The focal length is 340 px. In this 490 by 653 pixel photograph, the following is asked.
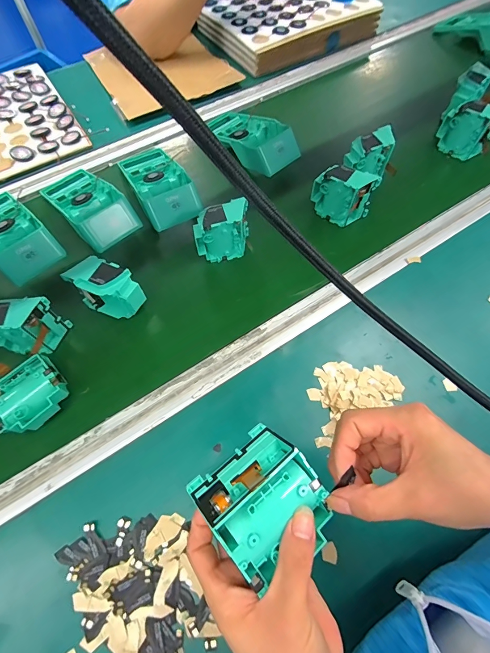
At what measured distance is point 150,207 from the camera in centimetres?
47.8

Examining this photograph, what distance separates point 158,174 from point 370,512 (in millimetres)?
531

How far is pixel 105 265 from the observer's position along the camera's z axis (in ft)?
1.313

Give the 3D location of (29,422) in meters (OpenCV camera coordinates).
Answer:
(-0.231, 0.104, 0.363)

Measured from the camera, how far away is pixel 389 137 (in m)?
0.486

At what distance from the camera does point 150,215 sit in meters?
0.483

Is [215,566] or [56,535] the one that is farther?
[56,535]

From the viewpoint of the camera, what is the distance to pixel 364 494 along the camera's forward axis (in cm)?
21.2

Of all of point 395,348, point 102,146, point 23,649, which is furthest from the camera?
point 102,146

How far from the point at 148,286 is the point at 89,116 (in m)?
0.405

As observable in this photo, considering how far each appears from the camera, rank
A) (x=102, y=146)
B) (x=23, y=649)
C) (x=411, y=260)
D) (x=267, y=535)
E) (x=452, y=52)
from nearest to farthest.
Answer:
(x=267, y=535), (x=23, y=649), (x=411, y=260), (x=102, y=146), (x=452, y=52)

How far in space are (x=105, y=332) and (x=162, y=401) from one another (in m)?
0.133

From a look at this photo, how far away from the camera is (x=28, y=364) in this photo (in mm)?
383

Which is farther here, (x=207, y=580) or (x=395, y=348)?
(x=395, y=348)

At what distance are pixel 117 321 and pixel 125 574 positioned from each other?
0.930 ft

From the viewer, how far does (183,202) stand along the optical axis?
486mm

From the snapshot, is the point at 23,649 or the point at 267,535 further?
the point at 23,649

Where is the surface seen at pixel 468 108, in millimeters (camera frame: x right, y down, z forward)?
(339, -332, 513)

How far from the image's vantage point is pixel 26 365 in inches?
15.06

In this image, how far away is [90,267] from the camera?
1.309 feet

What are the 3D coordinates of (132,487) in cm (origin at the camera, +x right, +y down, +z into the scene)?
(-11.8, 16.9, 35.4)

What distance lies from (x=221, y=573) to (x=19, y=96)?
858mm

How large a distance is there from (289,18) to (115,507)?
906mm
